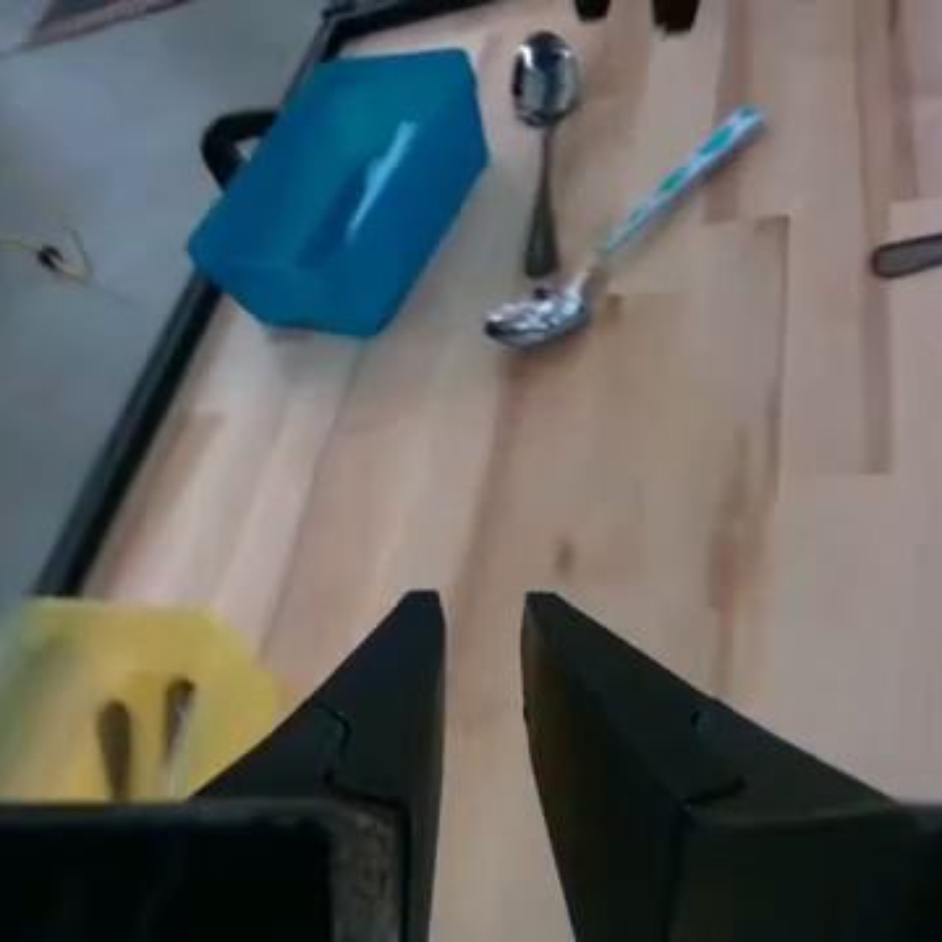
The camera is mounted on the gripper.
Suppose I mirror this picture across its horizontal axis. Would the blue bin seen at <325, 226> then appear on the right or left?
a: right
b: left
b: left
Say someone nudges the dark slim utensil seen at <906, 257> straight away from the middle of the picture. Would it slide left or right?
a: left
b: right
b: right
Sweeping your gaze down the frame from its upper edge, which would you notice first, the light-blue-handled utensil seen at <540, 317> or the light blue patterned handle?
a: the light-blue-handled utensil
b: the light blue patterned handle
b: the light blue patterned handle
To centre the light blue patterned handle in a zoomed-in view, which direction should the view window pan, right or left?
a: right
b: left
a: right
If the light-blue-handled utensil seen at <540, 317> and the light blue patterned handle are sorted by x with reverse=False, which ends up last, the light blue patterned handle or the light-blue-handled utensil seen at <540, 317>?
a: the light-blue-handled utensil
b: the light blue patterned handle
b: the light blue patterned handle
